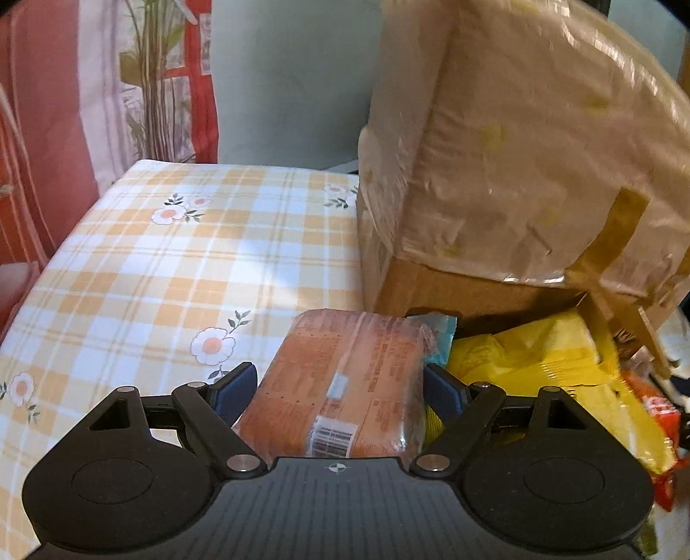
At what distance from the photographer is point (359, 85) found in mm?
1237

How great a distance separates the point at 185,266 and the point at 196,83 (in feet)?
1.603

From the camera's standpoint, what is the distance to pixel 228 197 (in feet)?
1.077

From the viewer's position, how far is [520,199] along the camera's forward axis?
4.76 inches

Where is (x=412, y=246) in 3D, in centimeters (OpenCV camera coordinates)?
(3.5, -2.1, 14.7)

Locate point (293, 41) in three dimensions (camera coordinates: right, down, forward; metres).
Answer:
(-0.154, -0.890, 0.882)

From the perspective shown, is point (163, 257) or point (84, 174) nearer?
point (163, 257)

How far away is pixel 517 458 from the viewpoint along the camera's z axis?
5.5 centimetres

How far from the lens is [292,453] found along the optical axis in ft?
0.342

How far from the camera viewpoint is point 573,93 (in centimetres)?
8.1

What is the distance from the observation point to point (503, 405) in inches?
3.38

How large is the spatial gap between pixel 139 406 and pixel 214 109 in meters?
0.710

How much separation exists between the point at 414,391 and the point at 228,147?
3.658 ft

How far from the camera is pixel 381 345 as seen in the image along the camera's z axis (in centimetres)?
13.5

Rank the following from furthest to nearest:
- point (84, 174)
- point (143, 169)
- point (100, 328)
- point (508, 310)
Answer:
point (143, 169) > point (84, 174) > point (100, 328) > point (508, 310)

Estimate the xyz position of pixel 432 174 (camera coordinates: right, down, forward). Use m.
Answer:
(0.038, -0.047, 0.120)

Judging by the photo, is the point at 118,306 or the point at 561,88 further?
the point at 118,306

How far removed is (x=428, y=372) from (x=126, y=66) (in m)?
0.526

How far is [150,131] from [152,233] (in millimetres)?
295

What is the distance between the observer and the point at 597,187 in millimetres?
108

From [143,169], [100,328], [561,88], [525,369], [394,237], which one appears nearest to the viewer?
[561,88]

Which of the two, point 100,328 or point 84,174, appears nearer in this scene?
point 100,328

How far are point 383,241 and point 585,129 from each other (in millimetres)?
116
